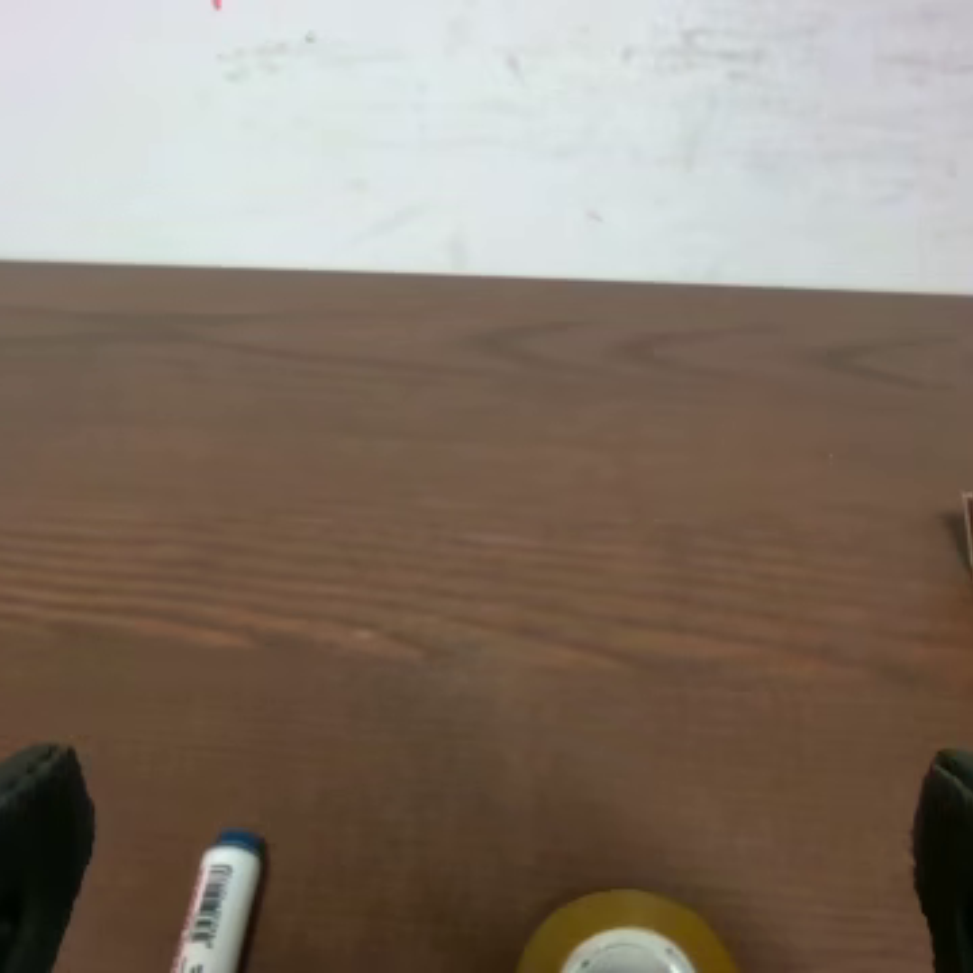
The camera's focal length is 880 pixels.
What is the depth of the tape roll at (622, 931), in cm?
21.5
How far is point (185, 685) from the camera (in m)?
0.303
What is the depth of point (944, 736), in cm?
28.6
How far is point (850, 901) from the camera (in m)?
0.240
